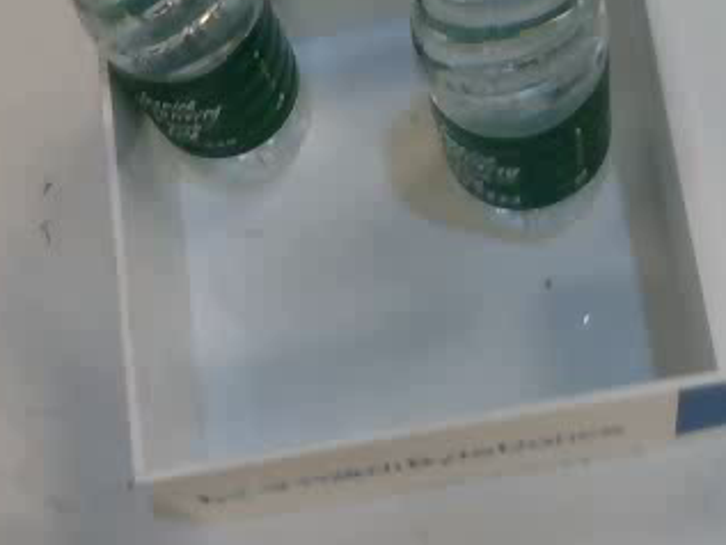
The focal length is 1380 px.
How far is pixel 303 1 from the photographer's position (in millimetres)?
553

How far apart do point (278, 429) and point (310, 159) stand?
11.2cm

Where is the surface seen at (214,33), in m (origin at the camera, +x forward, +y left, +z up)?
(0.462, 0.049, 0.079)

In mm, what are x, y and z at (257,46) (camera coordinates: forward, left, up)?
(487, 37, 78)

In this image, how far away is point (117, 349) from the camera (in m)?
0.56

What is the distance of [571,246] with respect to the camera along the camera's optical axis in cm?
52.7

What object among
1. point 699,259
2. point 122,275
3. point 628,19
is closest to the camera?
point 699,259

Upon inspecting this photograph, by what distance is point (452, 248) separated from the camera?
0.54 metres

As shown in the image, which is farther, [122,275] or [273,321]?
[273,321]

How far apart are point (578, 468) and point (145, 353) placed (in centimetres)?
16.2

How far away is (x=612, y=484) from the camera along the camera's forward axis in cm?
49.8

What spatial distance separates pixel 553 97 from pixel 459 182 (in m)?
0.12

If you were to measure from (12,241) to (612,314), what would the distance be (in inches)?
9.87

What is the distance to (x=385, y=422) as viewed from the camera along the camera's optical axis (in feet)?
1.70

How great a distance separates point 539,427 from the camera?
45.0 centimetres

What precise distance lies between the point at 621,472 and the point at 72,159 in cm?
26.4

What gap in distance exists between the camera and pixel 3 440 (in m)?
0.55

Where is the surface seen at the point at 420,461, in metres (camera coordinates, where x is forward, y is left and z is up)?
(0.472, -0.020, -0.065)

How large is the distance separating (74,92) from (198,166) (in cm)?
8.8

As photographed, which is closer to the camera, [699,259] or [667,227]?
[699,259]

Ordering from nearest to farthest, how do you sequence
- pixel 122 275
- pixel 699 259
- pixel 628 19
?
pixel 699 259
pixel 122 275
pixel 628 19

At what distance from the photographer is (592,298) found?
0.52 metres
